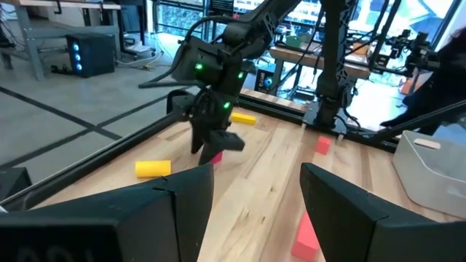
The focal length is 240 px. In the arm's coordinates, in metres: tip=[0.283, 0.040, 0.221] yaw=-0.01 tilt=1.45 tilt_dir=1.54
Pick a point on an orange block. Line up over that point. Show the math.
Orange block: pixel (304, 249)
Spot straight below the gripper: below the image
Error right in the image ≈ 0.125 m
Error up in the image ≈ 0.132 m
Image right, in the arm's axes = (cos(yaw), sin(yaw)) = (cos(-0.01), sin(-0.01)) = (1.000, -0.010)
Image up, in the arm's axes = (-sin(yaw), cos(yaw)) = (0.010, 1.000)
Move = error right × image right + error up × image up = 0.125 × (1.000, -0.010) + 0.132 × (0.010, 1.000) = (0.126, 0.131) m
Goal = tip + move = (0.283, 0.040) + (0.126, 0.131) = (0.409, 0.171) m
Length of the move = √(0.126² + 0.131²) = 0.182 m
Lined up before the move (within 0.02 m)? 0.182 ≥ 0.02, so no
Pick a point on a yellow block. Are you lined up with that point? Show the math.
Yellow block: pixel (149, 168)
Spot straight below the gripper: below the image
Error right in the image ≈ -0.134 m
Error up in the image ≈ 0.260 m
Image right, in the arm's axes = (cos(yaw), sin(yaw)) = (cos(-0.01), sin(-0.01)) = (1.000, -0.010)
Image up, in the arm's axes = (-sin(yaw), cos(yaw)) = (0.010, 1.000)
Move = error right × image right + error up × image up = -0.134 × (1.000, -0.010) + 0.260 × (0.010, 1.000) = (-0.131, 0.261) m
Goal = tip + move = (0.283, 0.040) + (-0.131, 0.261) = (0.152, 0.301) m
Length of the move = √((-0.131)² + 0.261²) = 0.292 m
Lined up (within 0.02 m)? 0.292 ≥ 0.02, so no
